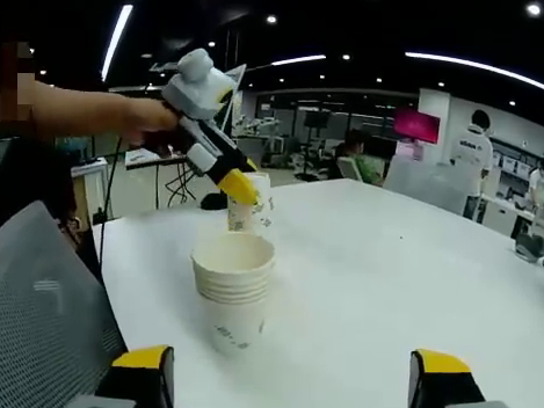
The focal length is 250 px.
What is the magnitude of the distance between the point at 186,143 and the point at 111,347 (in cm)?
26.5

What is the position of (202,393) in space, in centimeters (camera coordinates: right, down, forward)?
(-6.9, 17.0, 16.7)

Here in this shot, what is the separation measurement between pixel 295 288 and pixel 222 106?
27.5 cm

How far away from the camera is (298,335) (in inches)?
9.92

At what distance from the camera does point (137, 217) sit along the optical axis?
566mm

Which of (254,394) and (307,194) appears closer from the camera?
(254,394)

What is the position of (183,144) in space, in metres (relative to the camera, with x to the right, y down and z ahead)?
(-0.106, -0.074, 0.276)

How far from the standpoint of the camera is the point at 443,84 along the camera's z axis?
356.2 cm

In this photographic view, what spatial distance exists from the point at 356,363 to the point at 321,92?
5744 millimetres

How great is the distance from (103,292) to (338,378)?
1.123 ft

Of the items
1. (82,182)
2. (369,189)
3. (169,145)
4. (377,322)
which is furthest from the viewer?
(82,182)

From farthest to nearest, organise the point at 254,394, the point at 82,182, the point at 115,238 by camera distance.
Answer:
1. the point at 82,182
2. the point at 115,238
3. the point at 254,394

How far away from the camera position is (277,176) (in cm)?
469.3

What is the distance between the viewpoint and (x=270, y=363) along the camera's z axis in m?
0.211

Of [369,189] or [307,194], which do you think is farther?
[369,189]

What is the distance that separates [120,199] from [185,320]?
3.125 m

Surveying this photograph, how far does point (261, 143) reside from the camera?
5284mm

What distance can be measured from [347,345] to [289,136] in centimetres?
548.3

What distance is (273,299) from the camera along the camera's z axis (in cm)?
31.4

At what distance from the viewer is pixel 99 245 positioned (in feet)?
1.352

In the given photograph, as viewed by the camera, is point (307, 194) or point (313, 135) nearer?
point (307, 194)

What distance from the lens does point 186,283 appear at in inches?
13.10

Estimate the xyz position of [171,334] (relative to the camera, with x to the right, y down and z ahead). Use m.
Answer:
(-0.119, 0.145, 0.234)
